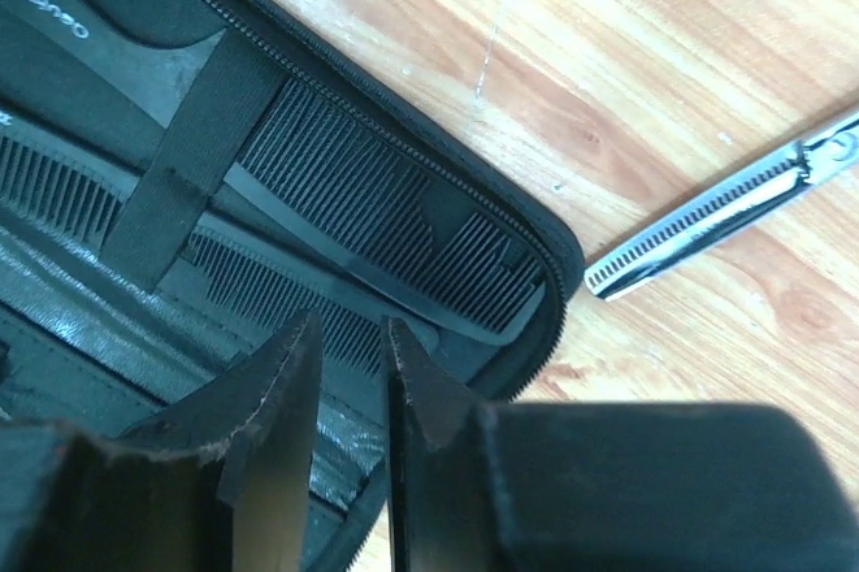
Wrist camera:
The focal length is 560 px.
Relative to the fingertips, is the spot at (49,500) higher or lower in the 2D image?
In the 2D image, the spot at (49,500) appears lower than the fingertips.

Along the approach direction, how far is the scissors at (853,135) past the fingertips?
Around 3.1cm forward.

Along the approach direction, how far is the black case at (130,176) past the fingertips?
Around 3.2cm forward.

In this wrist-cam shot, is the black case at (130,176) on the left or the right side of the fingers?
From what I can see, left.

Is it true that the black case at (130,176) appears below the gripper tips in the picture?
No.

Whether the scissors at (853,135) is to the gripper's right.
Yes.

